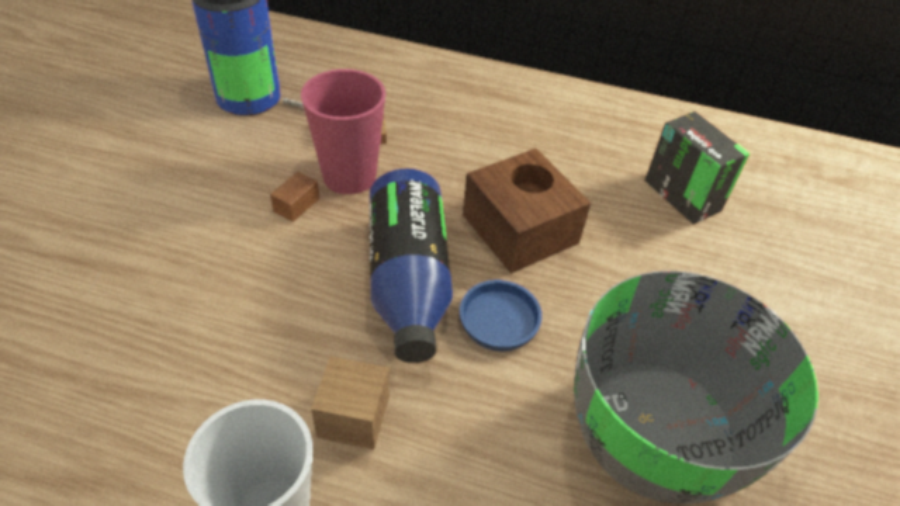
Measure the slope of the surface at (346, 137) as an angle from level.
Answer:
about 83 degrees
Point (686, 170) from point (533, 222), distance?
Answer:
about 6.4 inches
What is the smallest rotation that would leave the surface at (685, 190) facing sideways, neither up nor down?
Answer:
about 0 degrees
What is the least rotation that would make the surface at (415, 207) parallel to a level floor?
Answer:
about 11 degrees
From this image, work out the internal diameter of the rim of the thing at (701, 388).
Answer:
about 5.5 inches
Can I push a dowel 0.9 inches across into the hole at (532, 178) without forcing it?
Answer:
yes
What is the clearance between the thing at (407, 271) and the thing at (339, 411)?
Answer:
about 0.7 inches
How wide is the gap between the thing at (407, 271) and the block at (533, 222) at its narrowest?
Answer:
about 0.8 inches
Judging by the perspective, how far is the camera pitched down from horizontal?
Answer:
about 49 degrees
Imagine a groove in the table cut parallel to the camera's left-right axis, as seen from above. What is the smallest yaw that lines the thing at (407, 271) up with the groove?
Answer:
about 85 degrees
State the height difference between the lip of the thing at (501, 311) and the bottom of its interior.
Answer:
about 0.4 inches
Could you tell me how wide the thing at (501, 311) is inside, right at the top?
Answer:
about 2.3 inches
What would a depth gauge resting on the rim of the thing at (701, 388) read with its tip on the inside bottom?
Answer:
about 3.5 inches
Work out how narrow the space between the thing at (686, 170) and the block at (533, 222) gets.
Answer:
about 4.2 inches
